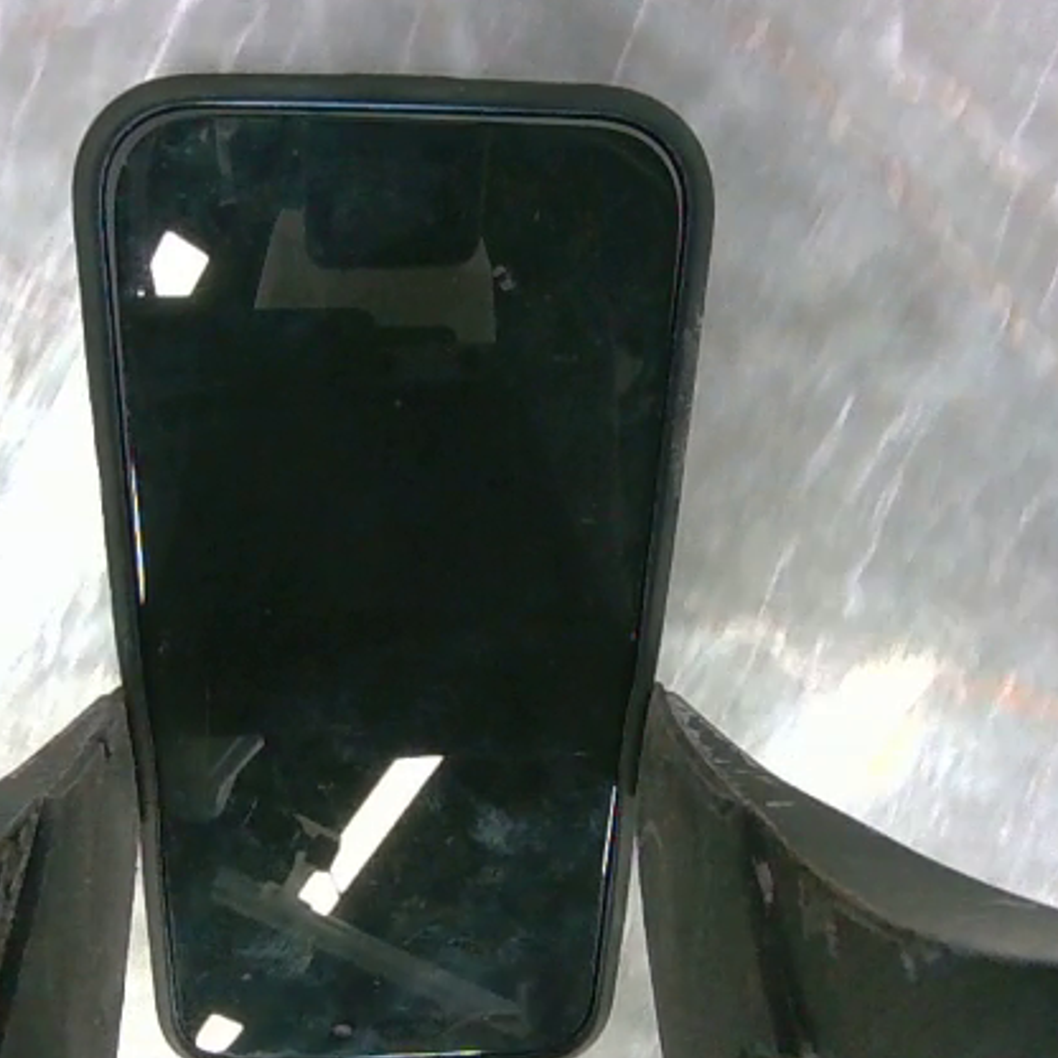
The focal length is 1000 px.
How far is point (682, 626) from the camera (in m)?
0.157
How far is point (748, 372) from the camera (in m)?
0.141
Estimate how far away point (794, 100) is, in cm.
12.7
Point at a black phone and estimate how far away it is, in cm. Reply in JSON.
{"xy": [387, 540], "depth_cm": 12.9}
